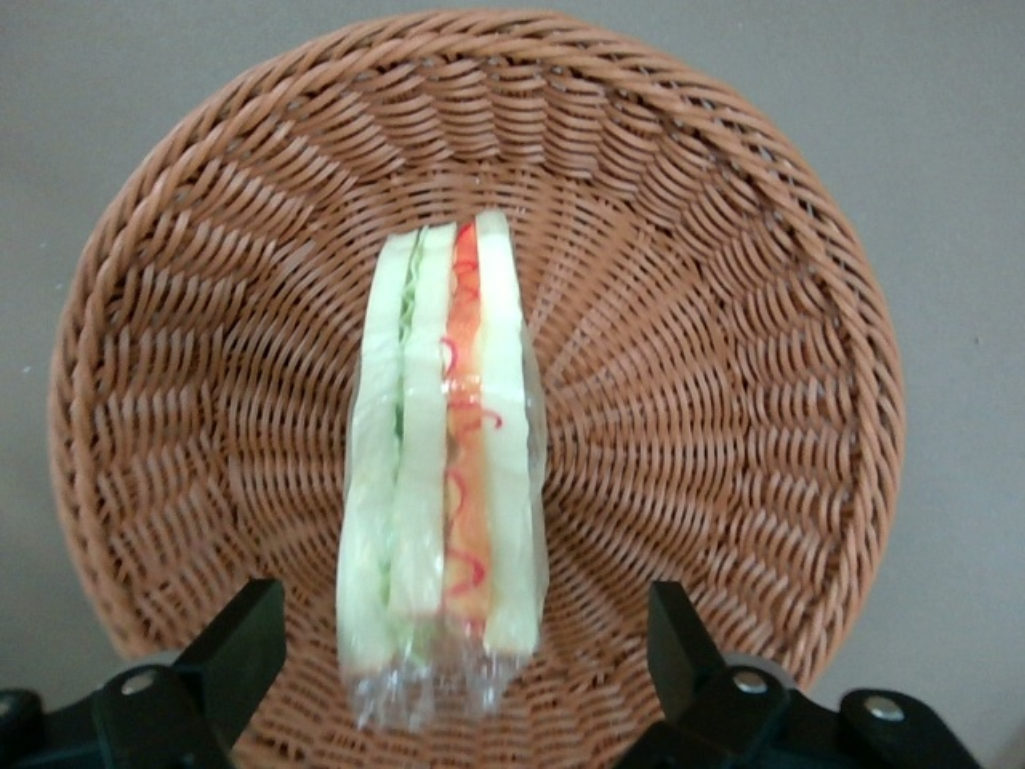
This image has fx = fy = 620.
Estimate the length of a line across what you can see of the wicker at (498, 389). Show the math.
True size ~ 28.7 cm
Endpoints: (50, 389), (902, 389)
Apparent size = 902 - 50 = 852 px
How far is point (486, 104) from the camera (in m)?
0.21
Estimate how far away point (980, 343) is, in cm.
26.6
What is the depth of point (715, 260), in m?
0.24
